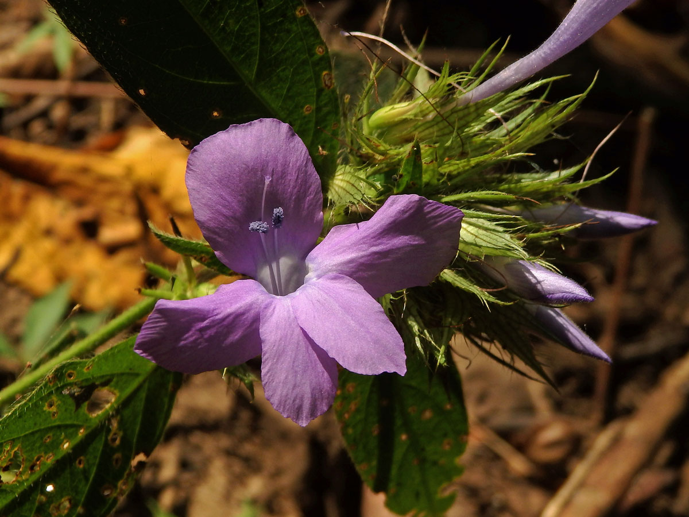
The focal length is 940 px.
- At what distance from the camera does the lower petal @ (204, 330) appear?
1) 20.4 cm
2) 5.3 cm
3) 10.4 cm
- 3)
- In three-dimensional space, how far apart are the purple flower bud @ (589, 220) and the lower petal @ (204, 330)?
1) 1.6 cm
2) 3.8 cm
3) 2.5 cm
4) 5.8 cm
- 4)
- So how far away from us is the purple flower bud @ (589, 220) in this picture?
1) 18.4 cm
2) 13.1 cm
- 2)
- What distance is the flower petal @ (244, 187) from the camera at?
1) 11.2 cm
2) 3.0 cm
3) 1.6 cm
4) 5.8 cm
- 1)
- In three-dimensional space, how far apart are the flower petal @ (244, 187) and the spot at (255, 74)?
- 2.2 cm
